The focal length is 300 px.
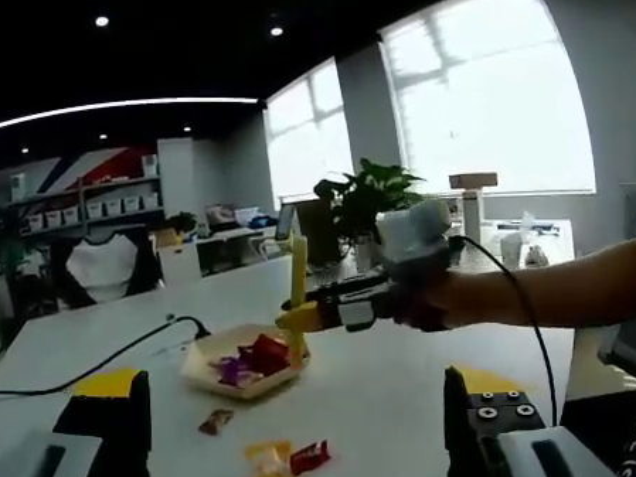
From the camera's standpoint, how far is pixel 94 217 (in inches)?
146.44

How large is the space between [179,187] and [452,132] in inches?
170.80

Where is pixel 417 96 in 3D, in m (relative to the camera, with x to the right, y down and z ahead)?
(0.914, -1.275, 2.369)

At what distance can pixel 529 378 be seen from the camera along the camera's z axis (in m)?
0.277

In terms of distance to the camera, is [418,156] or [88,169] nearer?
[418,156]

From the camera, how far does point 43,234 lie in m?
3.171

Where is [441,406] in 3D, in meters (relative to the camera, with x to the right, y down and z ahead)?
(0.146, 0.193, 0.283)

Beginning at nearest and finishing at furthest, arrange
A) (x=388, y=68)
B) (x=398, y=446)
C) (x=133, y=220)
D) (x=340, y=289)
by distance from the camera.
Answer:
(x=398, y=446) → (x=340, y=289) → (x=388, y=68) → (x=133, y=220)

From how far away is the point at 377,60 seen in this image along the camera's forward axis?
2526 mm

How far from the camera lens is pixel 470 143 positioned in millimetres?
2110

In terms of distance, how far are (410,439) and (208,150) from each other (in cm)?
570.3

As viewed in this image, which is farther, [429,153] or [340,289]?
[429,153]

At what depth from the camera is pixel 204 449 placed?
0.813 ft

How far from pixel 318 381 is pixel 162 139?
17.603 feet

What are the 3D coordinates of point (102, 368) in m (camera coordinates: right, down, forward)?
(-0.401, 0.247, 0.410)

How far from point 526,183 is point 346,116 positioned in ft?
6.390

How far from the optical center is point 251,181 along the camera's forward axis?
15.737 ft

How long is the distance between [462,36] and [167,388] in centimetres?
284.5

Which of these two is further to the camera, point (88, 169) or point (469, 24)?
point (88, 169)

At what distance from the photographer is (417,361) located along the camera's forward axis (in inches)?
15.50

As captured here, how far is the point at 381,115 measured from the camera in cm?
266.3

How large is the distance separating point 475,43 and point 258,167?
11.832ft

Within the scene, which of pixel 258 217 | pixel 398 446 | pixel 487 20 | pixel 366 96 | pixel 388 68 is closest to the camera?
pixel 398 446
